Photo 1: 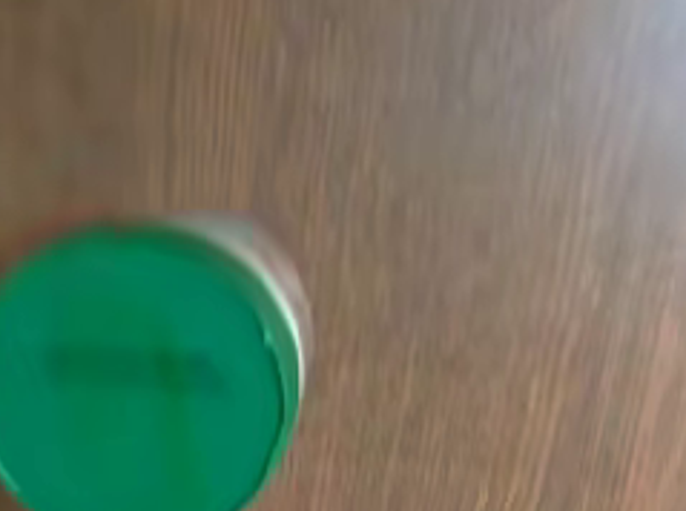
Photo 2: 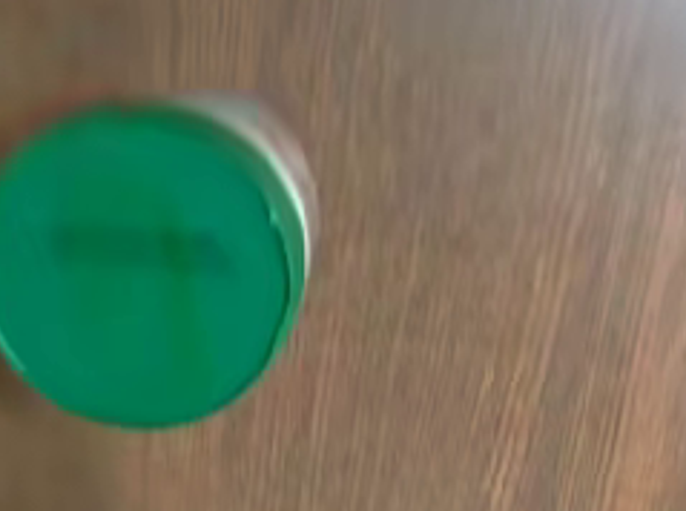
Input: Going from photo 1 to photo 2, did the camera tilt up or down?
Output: Down.
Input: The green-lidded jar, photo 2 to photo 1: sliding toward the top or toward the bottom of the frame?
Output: Toward the bottom.
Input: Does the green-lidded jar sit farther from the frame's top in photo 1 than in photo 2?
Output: Yes.
